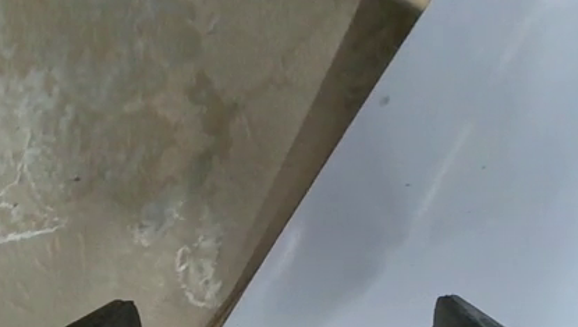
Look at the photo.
1. In this picture, how far from the camera is the spot at pixel <431, 11> in cm? Use a full sentence.
Along the camera's viewing axis, the spot at pixel <431, 11> is 15.9 cm out.
2. I need to know: is the spot at pixel <152, 217> over 10 cm from the camera?
Yep.
3. distance from the spot at pixel <284, 173> to the spot at pixel <543, 213> in cm? Use a full sentence.
The segment joining the spot at pixel <284, 173> and the spot at pixel <543, 213> has a length of 8.2 cm.
4. Tell me the distance between the spot at pixel <513, 249> and the spot at pixel <152, 217>. Report lengths in cm. Use a full sentence.
A string stretched from the spot at pixel <513, 249> to the spot at pixel <152, 217> would measure 11.1 cm.
5. Please report the distance between the lens and the spot at pixel <543, 213>. Report lengths in cm. Use a full sentence.
The estimated depth of the spot at pixel <543, 213> from the camera is 18.2 cm.
